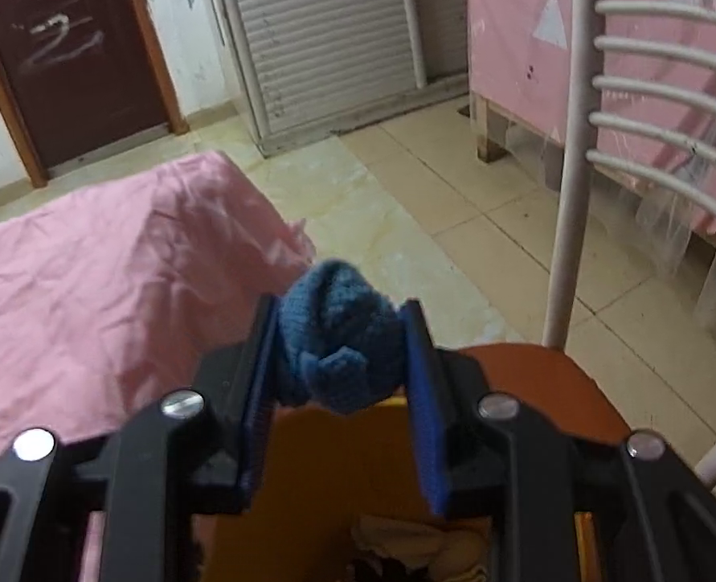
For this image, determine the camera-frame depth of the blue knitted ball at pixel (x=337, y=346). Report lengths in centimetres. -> 10.3
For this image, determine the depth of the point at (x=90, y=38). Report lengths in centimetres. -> 187.2
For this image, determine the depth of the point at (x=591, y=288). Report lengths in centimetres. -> 116.4
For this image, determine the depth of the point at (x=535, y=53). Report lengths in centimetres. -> 115.8
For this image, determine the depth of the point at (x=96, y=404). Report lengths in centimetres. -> 18.3
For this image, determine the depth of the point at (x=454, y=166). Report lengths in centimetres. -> 167.5
